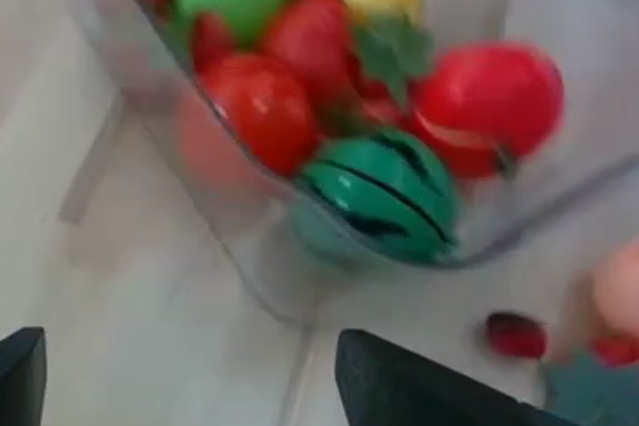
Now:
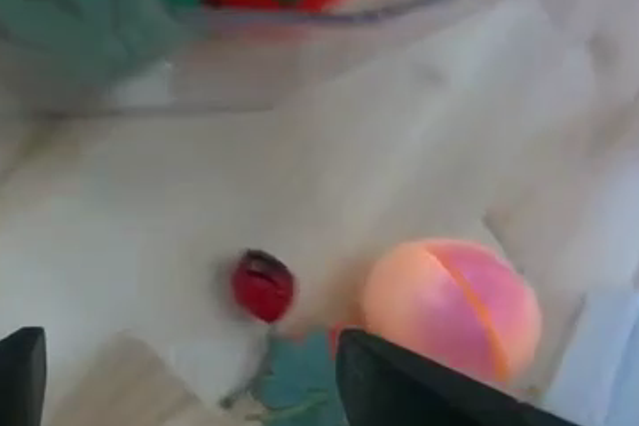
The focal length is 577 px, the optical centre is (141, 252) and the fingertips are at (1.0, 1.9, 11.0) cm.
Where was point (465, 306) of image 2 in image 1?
out of view
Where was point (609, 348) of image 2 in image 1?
out of view
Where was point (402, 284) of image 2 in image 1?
[628, 293]
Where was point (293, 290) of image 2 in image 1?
[543, 330]
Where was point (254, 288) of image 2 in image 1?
[510, 339]
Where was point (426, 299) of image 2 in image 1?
out of view
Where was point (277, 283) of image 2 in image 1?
[526, 330]
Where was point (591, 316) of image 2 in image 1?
out of view
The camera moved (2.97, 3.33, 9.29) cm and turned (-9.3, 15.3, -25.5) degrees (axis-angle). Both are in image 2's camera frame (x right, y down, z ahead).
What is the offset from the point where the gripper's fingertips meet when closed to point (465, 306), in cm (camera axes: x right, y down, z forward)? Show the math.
Match in image 1: out of view, so can't triangulate
Depth by eye ≈ 17.3 cm
Right of the camera = (x − centre x) × depth / focal length = (465 − 141) × 17.3 / 577 = 9.7 cm
Down from the camera = (y − centre y) × depth / focal length = (306 − 252) × 17.3 / 577 = 1.6 cm
Offset = (right, down, depth) − fingertips = (9.7, 1.6, 17.3) − (1.0, 1.9, 11.0) = (8.7, -0.3, 6.3) cm
If I closed now, would that point be between the fingertips? no
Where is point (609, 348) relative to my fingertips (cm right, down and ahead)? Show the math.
Match in image 1: out of view, so can't triangulate
Depth by eye ≈ 23.1 cm
Right of the camera ≈ 19.0 cm
Down from the camera ≈ 3.9 cm
Offset = (right, down, depth) − fingertips = (19.0, 3.9, 23.1) − (1.0, 1.9, 11.0) = (18.0, 2.0, 12.1) cm
If I closed now, would that point be between the fingertips? no
